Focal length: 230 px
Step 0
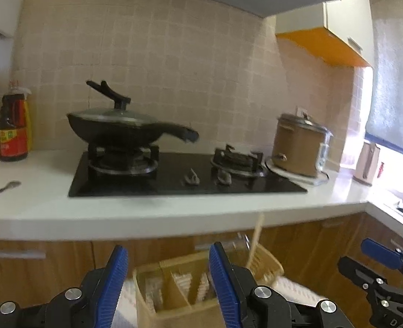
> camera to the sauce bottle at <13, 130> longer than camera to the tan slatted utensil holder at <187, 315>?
Yep
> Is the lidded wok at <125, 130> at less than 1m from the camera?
Yep
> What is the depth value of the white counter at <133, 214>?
Close to 0.411m.
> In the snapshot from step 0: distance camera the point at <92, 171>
Approximately 0.585m.
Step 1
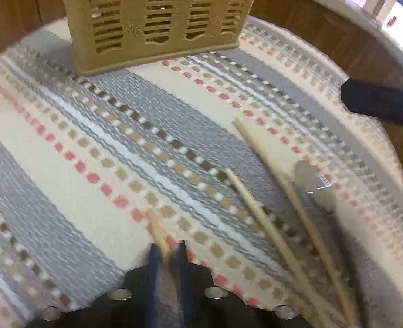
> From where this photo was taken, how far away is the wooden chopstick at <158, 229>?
Around 0.128m.
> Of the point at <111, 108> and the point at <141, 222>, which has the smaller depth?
The nearer one is the point at <141, 222>.
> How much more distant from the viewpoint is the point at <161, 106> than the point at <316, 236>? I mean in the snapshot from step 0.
0.237m.
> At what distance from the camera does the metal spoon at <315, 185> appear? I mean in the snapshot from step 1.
It's 0.172m away.
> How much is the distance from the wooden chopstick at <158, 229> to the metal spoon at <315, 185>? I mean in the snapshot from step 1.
Roughly 0.130m.
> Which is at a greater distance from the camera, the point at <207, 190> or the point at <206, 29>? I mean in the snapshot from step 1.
The point at <206, 29> sits farther back.
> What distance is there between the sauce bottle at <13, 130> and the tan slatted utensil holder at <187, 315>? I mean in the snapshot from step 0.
My estimate is 0.774m.
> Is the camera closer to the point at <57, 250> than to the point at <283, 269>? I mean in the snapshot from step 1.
Yep
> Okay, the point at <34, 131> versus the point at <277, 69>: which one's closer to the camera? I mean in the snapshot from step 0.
Should be the point at <34, 131>.
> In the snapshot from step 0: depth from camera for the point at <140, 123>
The point at <140, 123> sits about 0.529m away.
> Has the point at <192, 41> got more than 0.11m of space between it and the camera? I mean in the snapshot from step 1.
Yep
